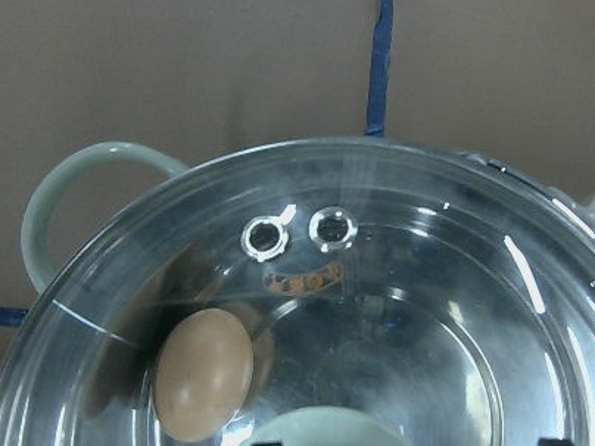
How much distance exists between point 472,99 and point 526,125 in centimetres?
3.2

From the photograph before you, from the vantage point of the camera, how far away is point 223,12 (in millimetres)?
386

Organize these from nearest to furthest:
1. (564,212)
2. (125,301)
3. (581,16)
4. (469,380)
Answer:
(564,212) < (125,301) < (469,380) < (581,16)

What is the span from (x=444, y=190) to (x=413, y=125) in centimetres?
13.5

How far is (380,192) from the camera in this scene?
249 mm

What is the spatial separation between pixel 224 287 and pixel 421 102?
14.9 cm

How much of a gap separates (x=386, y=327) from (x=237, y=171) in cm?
11.5

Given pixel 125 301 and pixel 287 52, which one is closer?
pixel 125 301

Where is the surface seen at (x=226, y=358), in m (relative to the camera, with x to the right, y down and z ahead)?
(-0.031, 0.058, 0.298)

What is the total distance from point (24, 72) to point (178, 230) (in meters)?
0.204

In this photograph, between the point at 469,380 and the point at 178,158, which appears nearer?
the point at 469,380

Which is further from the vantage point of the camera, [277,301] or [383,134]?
[383,134]

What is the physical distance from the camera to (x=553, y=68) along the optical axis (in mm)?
357

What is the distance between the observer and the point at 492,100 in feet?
1.184

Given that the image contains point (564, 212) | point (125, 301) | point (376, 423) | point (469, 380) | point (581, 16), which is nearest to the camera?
point (376, 423)

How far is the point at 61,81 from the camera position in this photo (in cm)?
39.8

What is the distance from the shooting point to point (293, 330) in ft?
1.056

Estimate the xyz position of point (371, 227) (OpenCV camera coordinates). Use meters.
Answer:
(0.030, 0.002, 0.278)

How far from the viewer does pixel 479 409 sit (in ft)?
1.010

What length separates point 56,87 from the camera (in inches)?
15.68

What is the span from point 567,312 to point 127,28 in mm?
283

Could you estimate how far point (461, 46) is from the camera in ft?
1.198

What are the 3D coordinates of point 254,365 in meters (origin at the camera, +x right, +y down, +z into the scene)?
(-0.019, 0.064, 0.310)
